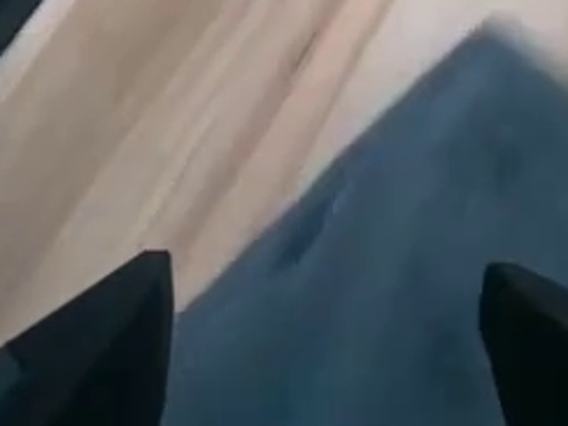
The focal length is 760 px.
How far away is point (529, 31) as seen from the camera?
23.0 cm

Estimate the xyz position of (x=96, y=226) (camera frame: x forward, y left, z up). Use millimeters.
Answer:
(170, 43, -3)

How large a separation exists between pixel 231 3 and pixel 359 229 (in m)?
0.072

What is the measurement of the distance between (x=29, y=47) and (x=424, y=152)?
10.6 cm

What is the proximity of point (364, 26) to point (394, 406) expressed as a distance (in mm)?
104

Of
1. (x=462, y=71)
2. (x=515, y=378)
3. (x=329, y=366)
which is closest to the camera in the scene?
(x=515, y=378)

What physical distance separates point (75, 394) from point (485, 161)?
0.160m

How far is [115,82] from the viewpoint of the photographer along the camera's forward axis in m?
0.185

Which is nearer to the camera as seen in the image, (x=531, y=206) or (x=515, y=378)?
(x=515, y=378)

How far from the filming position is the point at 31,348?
2.89 inches

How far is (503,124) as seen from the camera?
0.212m

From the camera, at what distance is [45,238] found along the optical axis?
0.545ft

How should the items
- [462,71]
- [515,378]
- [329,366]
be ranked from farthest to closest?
[462,71], [329,366], [515,378]

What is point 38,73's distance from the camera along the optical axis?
180 mm

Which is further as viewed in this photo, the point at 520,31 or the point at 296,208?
the point at 520,31

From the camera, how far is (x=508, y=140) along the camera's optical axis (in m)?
0.210

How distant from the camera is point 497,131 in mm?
210

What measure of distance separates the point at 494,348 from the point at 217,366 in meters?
0.078

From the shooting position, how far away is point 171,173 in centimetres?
18.0

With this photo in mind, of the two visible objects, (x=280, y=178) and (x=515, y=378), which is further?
(x=280, y=178)

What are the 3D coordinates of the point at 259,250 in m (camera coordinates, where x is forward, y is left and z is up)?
(0.179, 0.006, -0.009)

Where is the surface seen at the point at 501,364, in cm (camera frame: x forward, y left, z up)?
(10.0, -2.8, -1.9)

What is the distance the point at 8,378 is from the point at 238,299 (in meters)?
0.107
